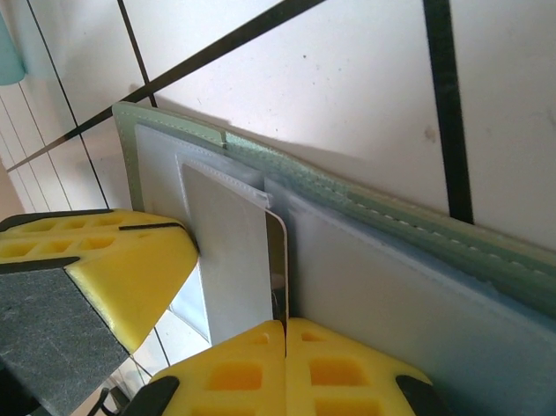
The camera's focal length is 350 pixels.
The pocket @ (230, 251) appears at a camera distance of 111 mm.
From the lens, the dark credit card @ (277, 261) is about 93 mm away.
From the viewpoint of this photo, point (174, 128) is 115 mm away.
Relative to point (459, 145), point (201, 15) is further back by 33 mm.
